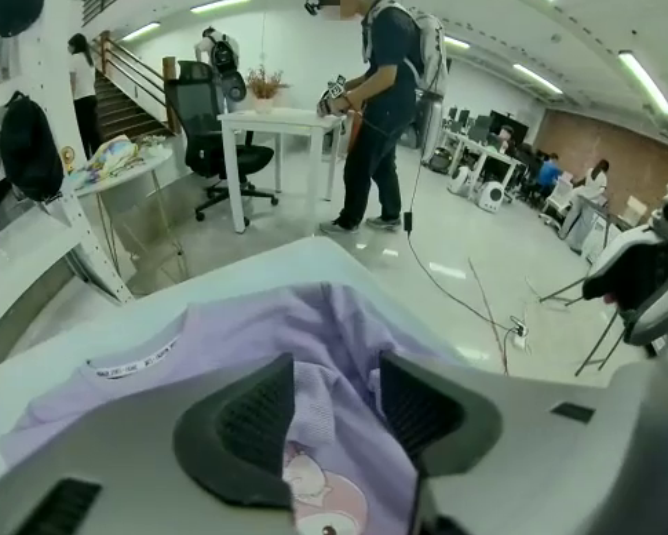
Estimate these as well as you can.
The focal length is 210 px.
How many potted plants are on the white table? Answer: There is one potted plant on the white table.
Estimate the camera's range to the white desk at [283, 119]. Reply in plain English. Answer: Relative to the camera, the white desk at [283, 119] sits at a depth of 84 centimetres.
How far is the glossy floor at [468, 257] from where the picture was taken? Reply in plain English. Answer: The distance between the lens and the glossy floor at [468, 257] is 155 centimetres.
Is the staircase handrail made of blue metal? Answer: No, it's brown and looks wooden.
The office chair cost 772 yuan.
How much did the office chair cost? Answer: The office chair cost 772 yuan.
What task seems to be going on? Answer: Handling or folding a shirt
